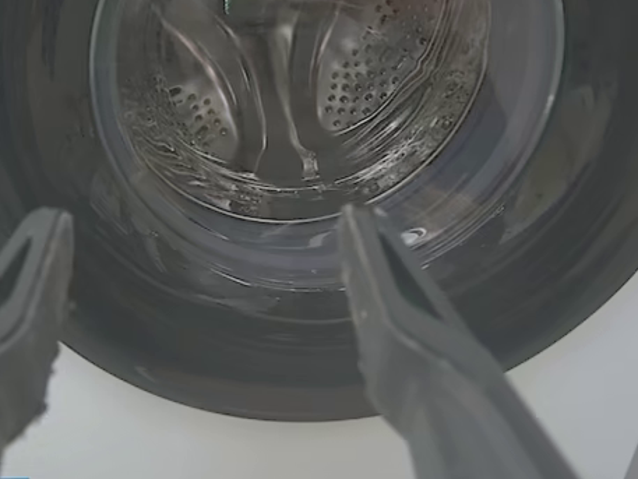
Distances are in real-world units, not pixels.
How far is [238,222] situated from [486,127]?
0.649ft

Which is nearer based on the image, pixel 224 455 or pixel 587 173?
pixel 587 173

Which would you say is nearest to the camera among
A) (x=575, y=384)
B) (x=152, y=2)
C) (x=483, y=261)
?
(x=152, y=2)

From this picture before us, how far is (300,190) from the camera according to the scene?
533 mm

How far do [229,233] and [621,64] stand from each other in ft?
0.946

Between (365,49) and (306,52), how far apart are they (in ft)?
0.138

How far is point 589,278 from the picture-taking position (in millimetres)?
510

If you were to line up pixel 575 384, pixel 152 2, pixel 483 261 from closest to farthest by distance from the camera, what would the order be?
pixel 152 2 < pixel 483 261 < pixel 575 384

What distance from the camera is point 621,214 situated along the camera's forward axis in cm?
49.1

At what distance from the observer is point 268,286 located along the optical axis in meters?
0.517

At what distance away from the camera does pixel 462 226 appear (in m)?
0.524

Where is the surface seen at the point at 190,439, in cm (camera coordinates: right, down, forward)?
(-10.8, 16.7, 57.5)

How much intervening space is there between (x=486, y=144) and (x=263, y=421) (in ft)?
0.928

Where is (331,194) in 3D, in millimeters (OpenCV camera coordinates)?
(8, -35, 537)

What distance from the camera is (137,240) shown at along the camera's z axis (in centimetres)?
46.9

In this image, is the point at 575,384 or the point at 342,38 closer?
the point at 342,38

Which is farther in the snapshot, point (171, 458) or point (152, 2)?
point (171, 458)

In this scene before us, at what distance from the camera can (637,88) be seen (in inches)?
17.87

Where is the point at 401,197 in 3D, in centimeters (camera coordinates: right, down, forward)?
(6.2, -3.3, 54.5)

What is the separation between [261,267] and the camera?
524 mm

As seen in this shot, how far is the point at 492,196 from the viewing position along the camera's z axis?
1.687 feet

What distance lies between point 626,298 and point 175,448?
38.2cm

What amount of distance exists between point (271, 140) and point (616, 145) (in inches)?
9.10
